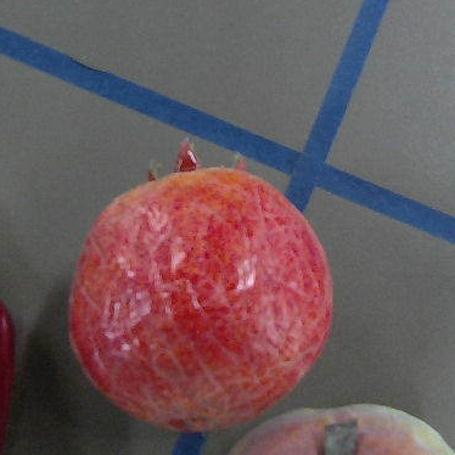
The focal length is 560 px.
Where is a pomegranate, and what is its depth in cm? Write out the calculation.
Pixel: (200, 302)
Endpoints: (104, 392), (292, 204)
Apparent size = sqrt((292 - 104)^2 + (392 - 204)^2) = 266 px
True size ≈ 7.2 cm
Depth = focal length * true size / apparent size = 560 * 7.2 / 266 = 15.2 cm
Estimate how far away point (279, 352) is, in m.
0.147
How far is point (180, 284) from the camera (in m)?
0.140
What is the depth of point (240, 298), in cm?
14.1
